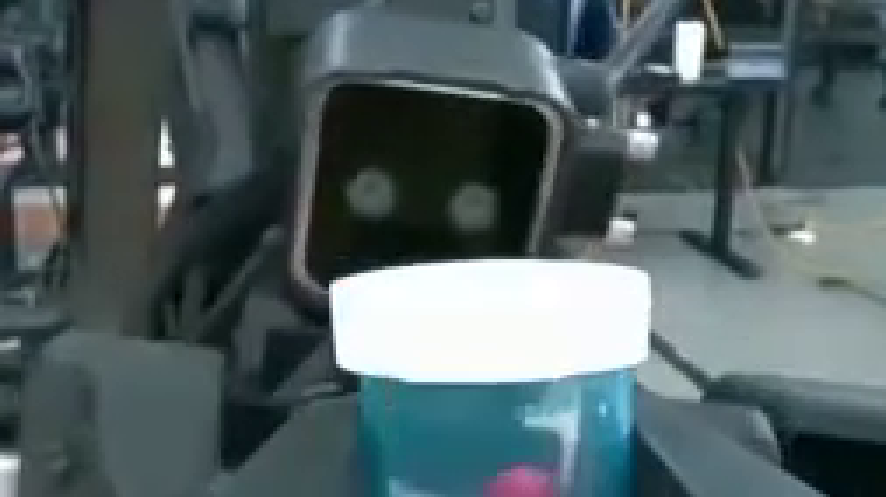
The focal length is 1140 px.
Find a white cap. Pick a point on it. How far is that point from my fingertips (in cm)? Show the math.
Where the fingertips would meet: pixel (515, 448), depth ≈ 10.9 cm
White cap: pixel (509, 320), depth ≈ 9.0 cm
Ahead = object depth - fingertip depth = 9.0 - 10.9 = -1.9 cm
Right of the fingertips ≈ -0.2 cm
Down from the fingertips ≈ -1.3 cm
Straight-line distance = sqrt(ahead^2 + right^2 + down^2) = sqrt((-1.9)^2 + (-0.2)^2 + (-1.3)^2) = 2.3 cm
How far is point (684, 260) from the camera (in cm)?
461.5
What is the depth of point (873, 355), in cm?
349.1
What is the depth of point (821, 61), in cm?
504.5
